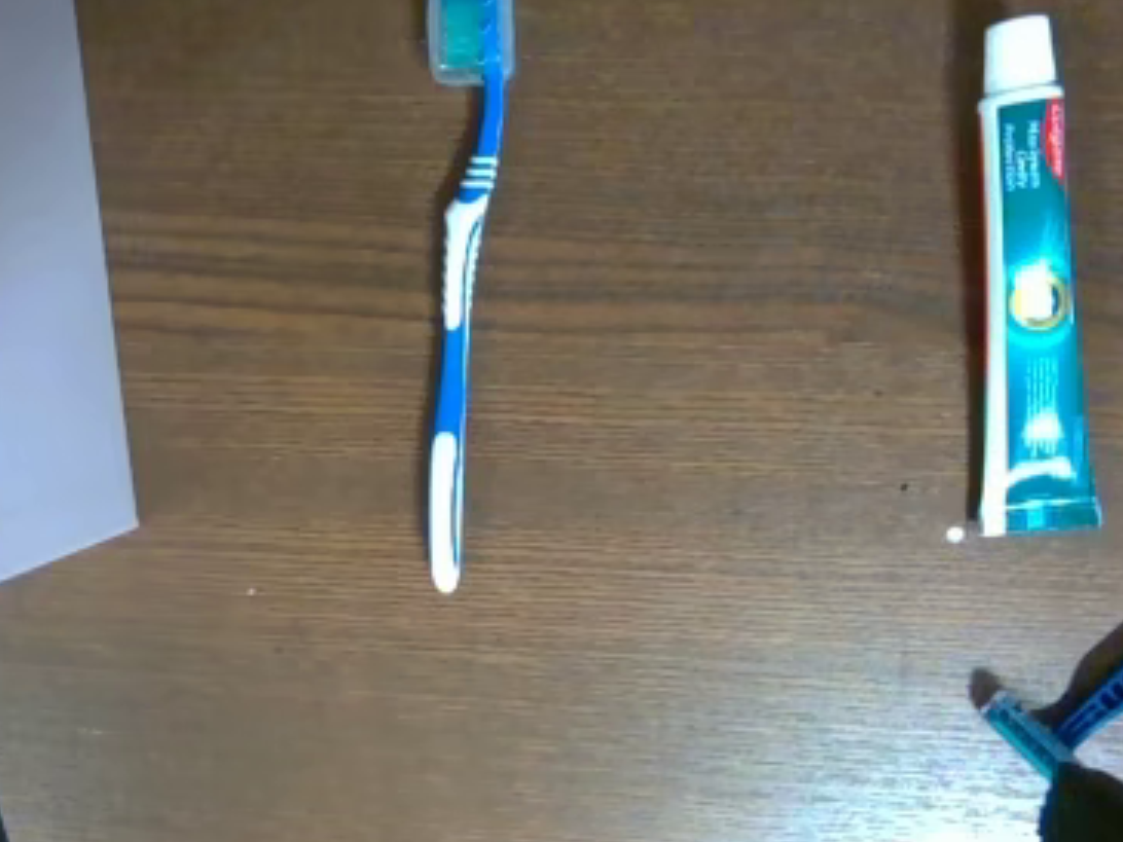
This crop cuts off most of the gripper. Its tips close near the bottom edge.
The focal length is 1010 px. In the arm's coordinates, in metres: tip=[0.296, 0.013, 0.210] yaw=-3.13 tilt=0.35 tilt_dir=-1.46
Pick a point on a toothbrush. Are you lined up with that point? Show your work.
Toothbrush: at (473, 38)
Spot straight below the gripper: (519, 524)
Offset right in the picture ≈ -0.013 m
Offset up in the picture ≈ 0.143 m
Picture right, in the arm's axes = (cos(yaw), sin(yaw)) = (cos(-3.13), sin(-3.13)) = (-1.000, -0.012)
Picture up, in the arm's axes = (-sin(yaw), cos(yaw)) = (0.012, -1.000)
Move = offset right · picture right + offset up · picture up = -0.013 · (-1.000, -0.012) + 0.143 · (0.012, -1.000) = (0.015, -0.143) m
Goal = tip + move = (0.296, 0.013) + (0.015, -0.143) = (0.311, -0.130) m
Distance to move = √(0.015² + (-0.143)²) = 0.144 m
Lined up (within 0.02 m)? 0.144 ≥ 0.02, so no
